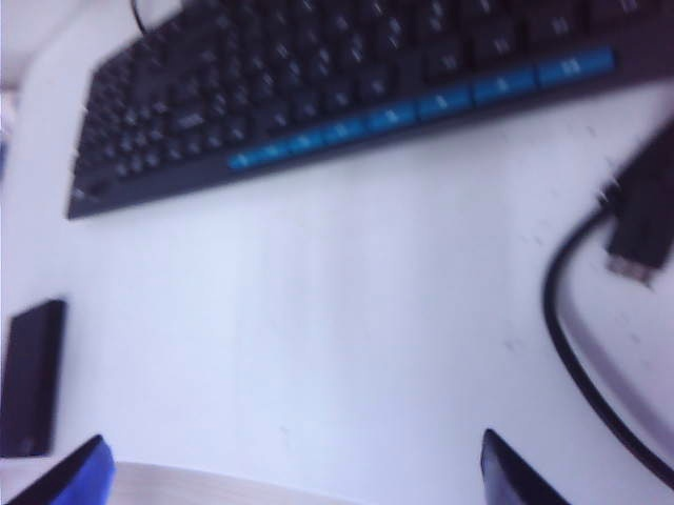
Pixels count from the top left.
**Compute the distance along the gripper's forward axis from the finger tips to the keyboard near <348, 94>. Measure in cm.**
15.1

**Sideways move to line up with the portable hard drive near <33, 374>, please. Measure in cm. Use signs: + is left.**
23.3

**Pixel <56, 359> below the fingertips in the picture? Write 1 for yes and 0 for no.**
0

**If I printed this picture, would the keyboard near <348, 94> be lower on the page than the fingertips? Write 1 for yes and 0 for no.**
0

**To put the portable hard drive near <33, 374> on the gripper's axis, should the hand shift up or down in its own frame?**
down

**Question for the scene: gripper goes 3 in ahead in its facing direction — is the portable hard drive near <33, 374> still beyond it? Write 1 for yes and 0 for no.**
1

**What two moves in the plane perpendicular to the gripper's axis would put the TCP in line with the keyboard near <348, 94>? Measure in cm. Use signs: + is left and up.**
[-0.8, 3.1]

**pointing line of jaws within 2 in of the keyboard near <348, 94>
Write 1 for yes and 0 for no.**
1

